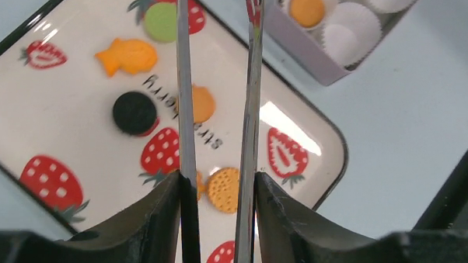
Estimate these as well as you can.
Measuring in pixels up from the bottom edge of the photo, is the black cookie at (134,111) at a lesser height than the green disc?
yes
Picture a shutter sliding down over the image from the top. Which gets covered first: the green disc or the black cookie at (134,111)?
the green disc
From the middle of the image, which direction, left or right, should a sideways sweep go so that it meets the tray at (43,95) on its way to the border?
left
